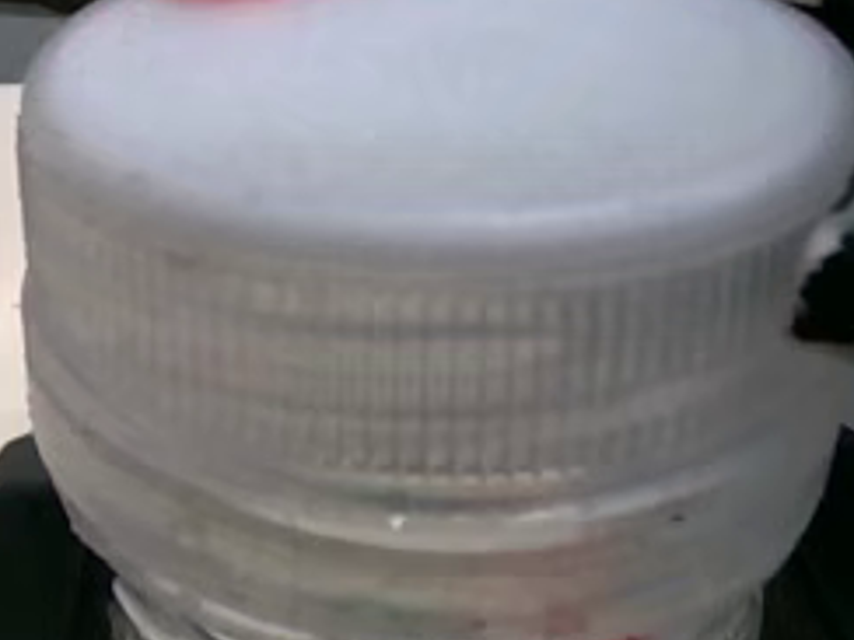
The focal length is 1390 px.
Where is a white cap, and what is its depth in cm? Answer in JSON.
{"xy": [299, 299], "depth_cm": 5.2}
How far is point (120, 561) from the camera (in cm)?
6.3
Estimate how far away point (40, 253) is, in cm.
6.1
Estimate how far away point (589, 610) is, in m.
0.057
